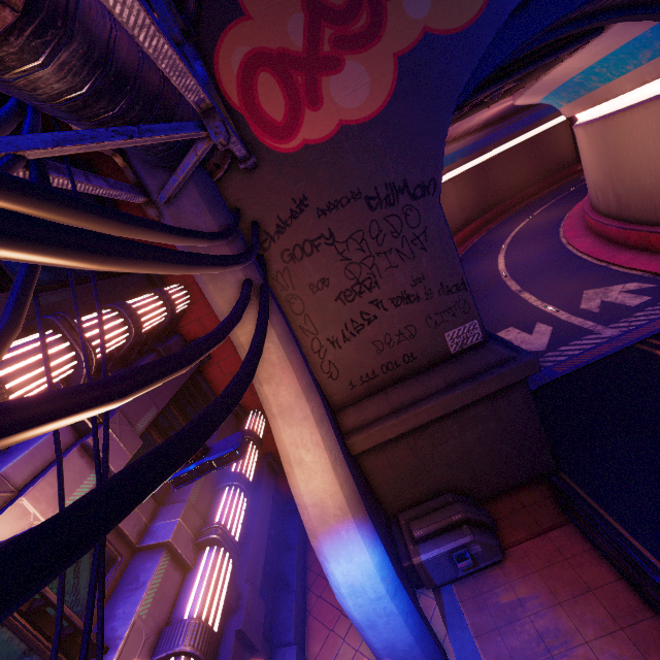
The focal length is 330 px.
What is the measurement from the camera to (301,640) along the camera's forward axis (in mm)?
8320

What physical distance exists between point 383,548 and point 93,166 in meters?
11.5

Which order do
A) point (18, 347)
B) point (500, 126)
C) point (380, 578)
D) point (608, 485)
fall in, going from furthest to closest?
point (500, 126) > point (608, 485) > point (380, 578) > point (18, 347)

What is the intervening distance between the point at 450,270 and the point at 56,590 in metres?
9.22

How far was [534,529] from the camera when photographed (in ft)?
27.7

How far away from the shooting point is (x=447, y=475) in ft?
30.7

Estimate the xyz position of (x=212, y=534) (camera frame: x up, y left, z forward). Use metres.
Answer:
(-3.84, 2.20, 6.19)

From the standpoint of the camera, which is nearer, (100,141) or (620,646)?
(100,141)

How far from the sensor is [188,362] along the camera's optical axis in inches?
107

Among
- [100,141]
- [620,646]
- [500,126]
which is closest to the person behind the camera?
[100,141]

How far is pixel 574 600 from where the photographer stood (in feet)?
22.6

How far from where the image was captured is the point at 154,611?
499 centimetres

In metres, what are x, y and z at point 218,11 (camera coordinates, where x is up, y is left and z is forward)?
(6.28, 2.21, 6.52)

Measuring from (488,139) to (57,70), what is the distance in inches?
2058

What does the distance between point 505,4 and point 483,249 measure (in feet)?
102

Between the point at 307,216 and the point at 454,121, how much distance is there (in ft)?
46.7

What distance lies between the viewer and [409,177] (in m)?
7.57

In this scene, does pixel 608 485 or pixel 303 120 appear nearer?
pixel 303 120

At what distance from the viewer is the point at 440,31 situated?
684 centimetres

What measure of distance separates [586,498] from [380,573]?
6659 millimetres

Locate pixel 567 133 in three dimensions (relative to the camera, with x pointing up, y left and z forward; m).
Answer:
(28.35, -34.30, 47.62)

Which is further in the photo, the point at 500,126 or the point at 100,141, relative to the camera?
the point at 500,126

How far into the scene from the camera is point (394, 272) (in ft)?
26.7
